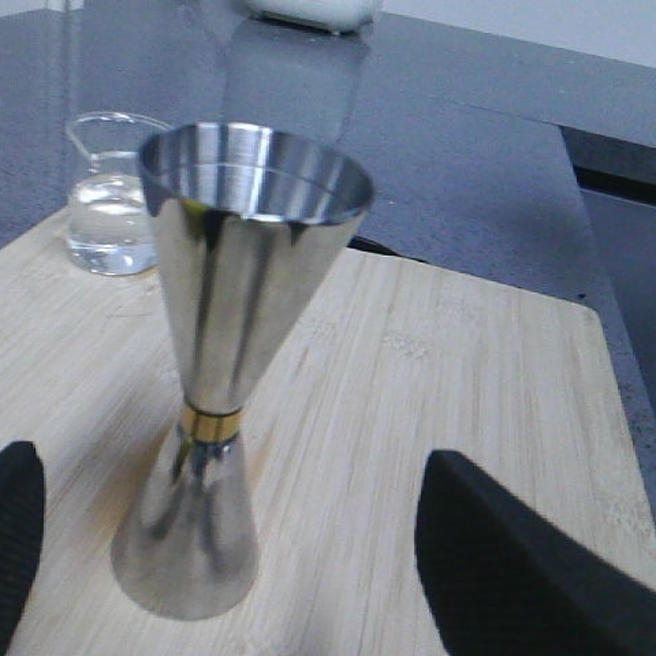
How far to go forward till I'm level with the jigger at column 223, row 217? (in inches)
0.5 inches along the approach axis.
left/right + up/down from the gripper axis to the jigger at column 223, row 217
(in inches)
It's 0.1 inches to the left and 1.8 inches up in the gripper's frame.
